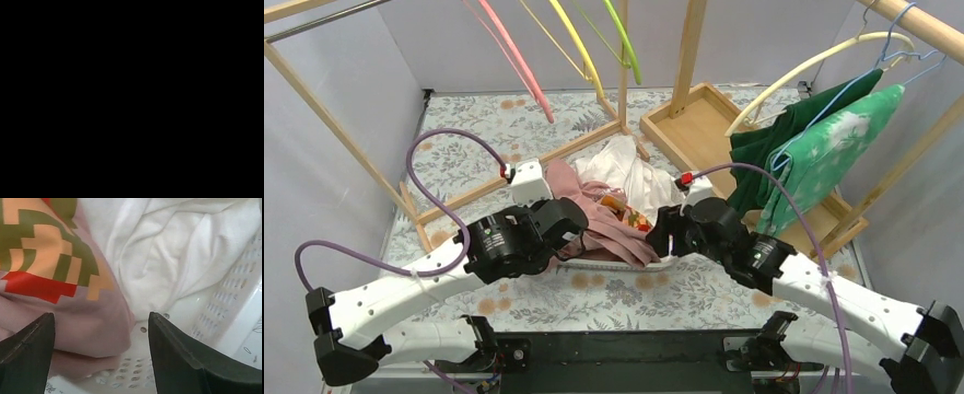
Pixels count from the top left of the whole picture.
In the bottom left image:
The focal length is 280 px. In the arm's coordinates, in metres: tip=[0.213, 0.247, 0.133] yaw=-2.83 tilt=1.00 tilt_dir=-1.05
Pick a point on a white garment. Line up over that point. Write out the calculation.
White garment: at (174, 217)
Where the gripper would land: (108, 318)
Gap right in the picture ≈ 0.034 m
Gap up in the picture ≈ 0.082 m
Picture right, in the arm's axes = (cos(yaw), sin(yaw)) = (cos(-2.83), sin(-2.83)) = (-0.952, -0.307)
Picture up, in the arm's axes = (-sin(yaw), cos(yaw)) = (0.307, -0.952)
Move = gap right * picture right + gap up * picture up = 0.034 * (-0.952, -0.307) + 0.082 * (0.307, -0.952) = (-0.007, -0.089) m
Goal = tip + move = (0.213, 0.247) + (-0.007, -0.089) = (0.206, 0.158) m
Distance to move = sqrt((-0.007)^2 + (-0.089)^2) = 0.089 m
Lined up already (within 0.02 m)? 0.089 >= 0.02, so no
